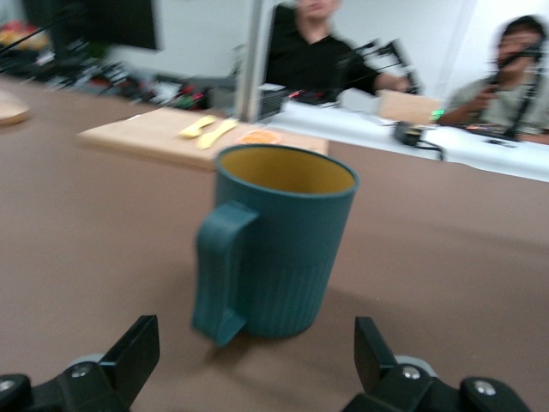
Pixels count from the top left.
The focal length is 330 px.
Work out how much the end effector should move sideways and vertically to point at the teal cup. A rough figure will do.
right 7 mm, up 47 mm
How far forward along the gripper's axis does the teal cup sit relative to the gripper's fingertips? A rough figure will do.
~7 mm
